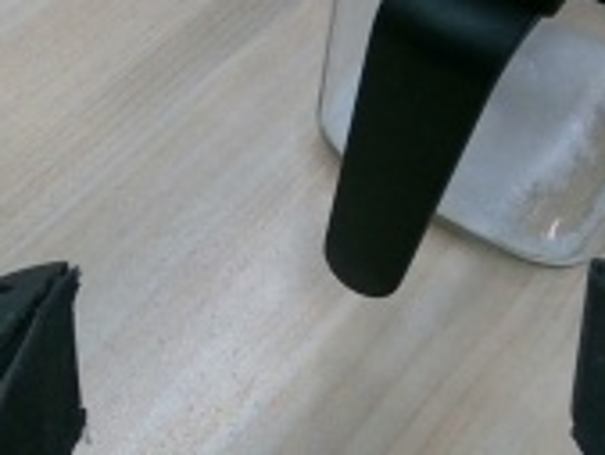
Q1. Distance of the jar at [528, 127] from the lens?
A: 47.5 centimetres B: 31.5 centimetres C: 20.9 centimetres D: 13.8 centimetres
A1. D

Q2. Of the spot at pixel [94, 291] and the black latch at [406, 127], which has the smaller depth?
A: the black latch at [406, 127] B: the spot at pixel [94, 291]
A2. A

Q3. Could you estimate how far the spot at pixel [520, 342] is from the camera?
A: 16.1 centimetres B: 8.3 centimetres C: 2.2 centimetres D: 4.3 centimetres
A3. A

Q4. Is the spot at pixel [334, 438] further away from the camera than the spot at pixel [359, 145]?
A: No B: Yes
A4. B

Q5. distance camera the spot at pixel [273, 299]
A: 16.1 centimetres B: 11.1 centimetres
A5. A

Q6. What distance separates the spot at pixel [517, 313] from the camera?
A: 16.4 centimetres B: 9.3 centimetres
A6. A

Q7. What depth does the camera see the spot at pixel [266, 127] at?
A: 33.4 centimetres B: 10.7 centimetres C: 18.9 centimetres
A7. C

